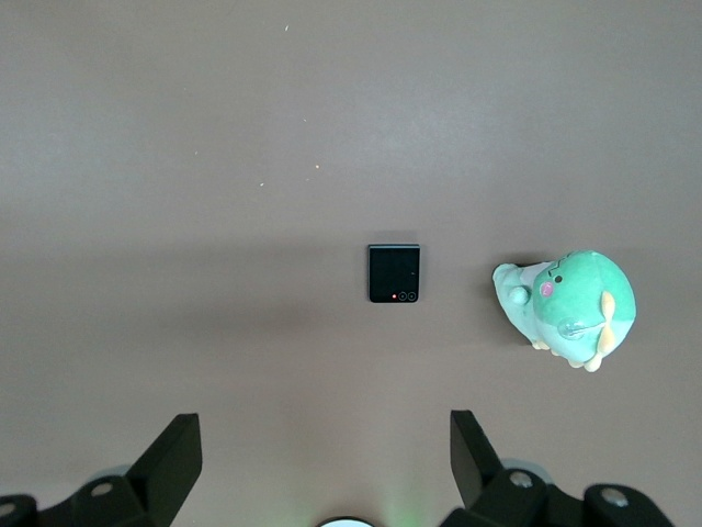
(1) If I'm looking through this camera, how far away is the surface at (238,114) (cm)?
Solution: 56.9 centimeters
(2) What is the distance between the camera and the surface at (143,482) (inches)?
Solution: 4.5 inches
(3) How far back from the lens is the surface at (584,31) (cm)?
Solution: 54.7 centimeters
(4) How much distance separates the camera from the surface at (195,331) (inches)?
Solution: 24.8 inches
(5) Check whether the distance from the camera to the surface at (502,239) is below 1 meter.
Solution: Yes
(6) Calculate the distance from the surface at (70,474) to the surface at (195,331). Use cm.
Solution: 33.2 centimeters
